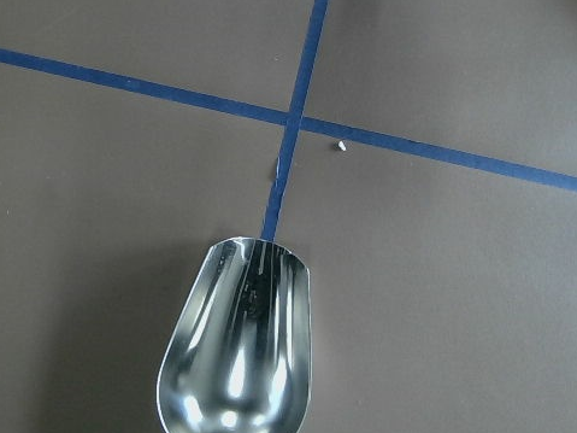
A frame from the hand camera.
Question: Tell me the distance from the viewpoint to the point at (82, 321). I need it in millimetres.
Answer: Somewhere near 389 mm.

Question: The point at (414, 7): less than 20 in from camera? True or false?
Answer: True.

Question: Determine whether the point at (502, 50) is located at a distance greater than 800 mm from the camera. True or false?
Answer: False.

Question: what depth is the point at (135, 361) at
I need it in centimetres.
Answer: About 39 cm from the camera.

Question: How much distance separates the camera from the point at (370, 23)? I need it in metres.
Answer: Looks like 0.42 m.

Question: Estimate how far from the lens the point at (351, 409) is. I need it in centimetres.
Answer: Looks like 40 cm.

